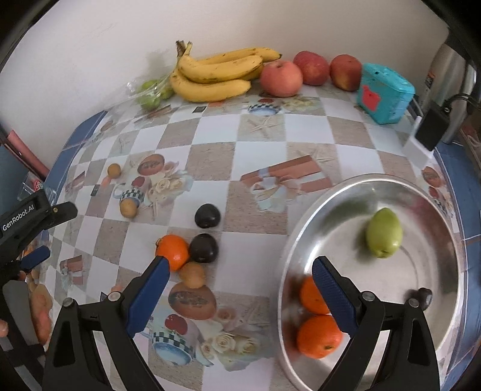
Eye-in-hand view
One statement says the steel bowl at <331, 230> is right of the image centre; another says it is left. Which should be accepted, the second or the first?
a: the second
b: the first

b

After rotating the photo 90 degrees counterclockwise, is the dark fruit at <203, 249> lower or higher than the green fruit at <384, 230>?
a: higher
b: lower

b

